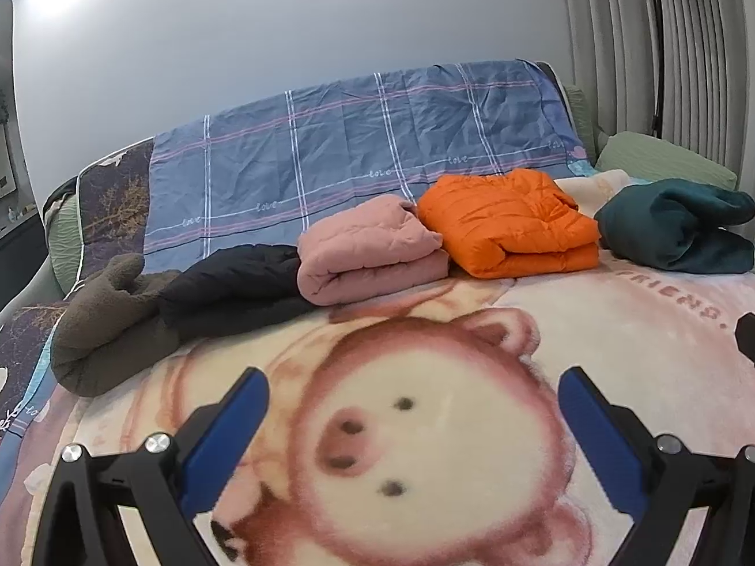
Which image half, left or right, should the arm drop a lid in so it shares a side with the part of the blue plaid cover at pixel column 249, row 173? Left
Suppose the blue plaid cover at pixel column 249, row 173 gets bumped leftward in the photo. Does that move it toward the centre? No
